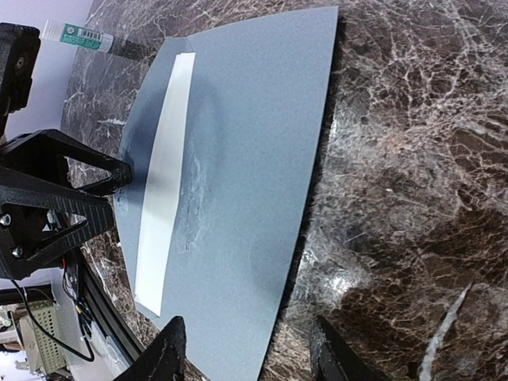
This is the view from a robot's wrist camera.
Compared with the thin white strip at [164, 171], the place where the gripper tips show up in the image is lower.
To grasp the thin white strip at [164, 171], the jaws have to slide left.
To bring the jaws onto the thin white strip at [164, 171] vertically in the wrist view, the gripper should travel 2.3 cm up.
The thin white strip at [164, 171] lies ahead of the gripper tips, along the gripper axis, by 10.3 cm.
